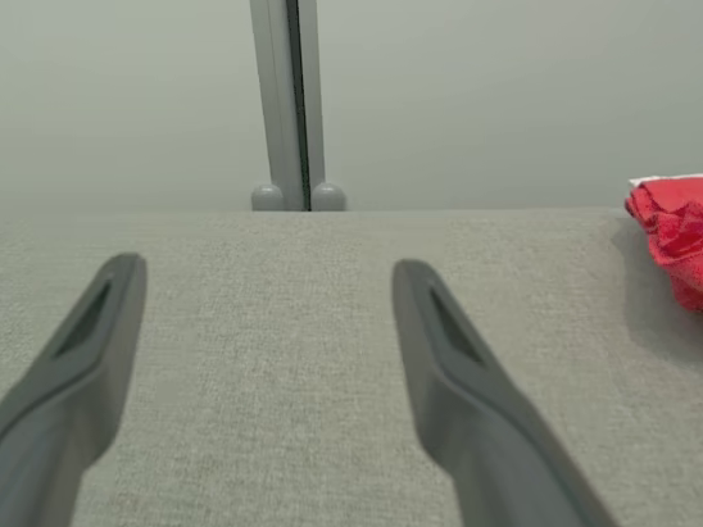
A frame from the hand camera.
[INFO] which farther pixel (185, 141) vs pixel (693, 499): pixel (185, 141)
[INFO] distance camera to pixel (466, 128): 660mm
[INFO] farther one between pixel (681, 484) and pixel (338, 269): pixel (338, 269)
